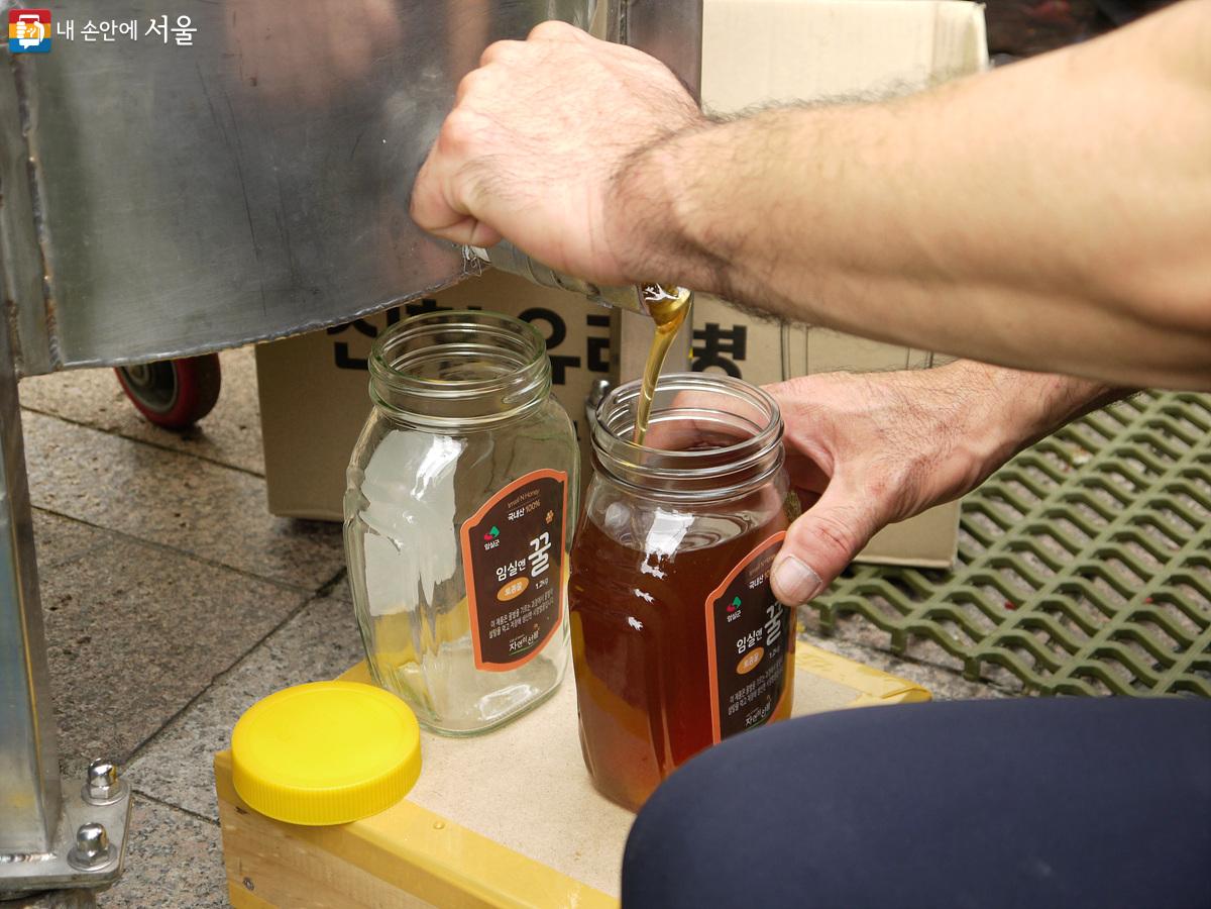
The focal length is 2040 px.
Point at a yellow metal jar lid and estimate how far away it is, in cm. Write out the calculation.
Pixel: (326, 751)
Edges: (231, 764), (418, 741)
Span in pixels = √((418 - 231)² + (764 - 741)²) = 188 px
True span ≈ 7.8 cm
Depth = focal length × true span / span in pixels = 2040 × 7.8 / 188 = 84.6 cm
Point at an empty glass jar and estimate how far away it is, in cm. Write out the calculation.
Pixel: (461, 519)
Edges: (458, 311), (465, 733)
Span in pixels = √((465 - 458)² + (733 - 311)²) = 422 px
True span ≈ 18.4 cm
Depth = focal length × true span / span in pixels = 2040 × 18.4 / 422 = 88.9 cm
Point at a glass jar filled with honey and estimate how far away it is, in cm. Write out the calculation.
Pixel: (677, 581)
Edges: (637, 806), (702, 374)
Span in pixels = √((702 - 637)² + (806 - 374)²) = 437 px
True span ≈ 17.5 cm
Depth = focal length × true span / span in pixels = 2040 × 17.5 / 437 = 81.7 cm
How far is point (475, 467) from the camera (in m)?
0.87
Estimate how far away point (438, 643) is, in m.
0.91
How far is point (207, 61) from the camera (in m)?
0.71
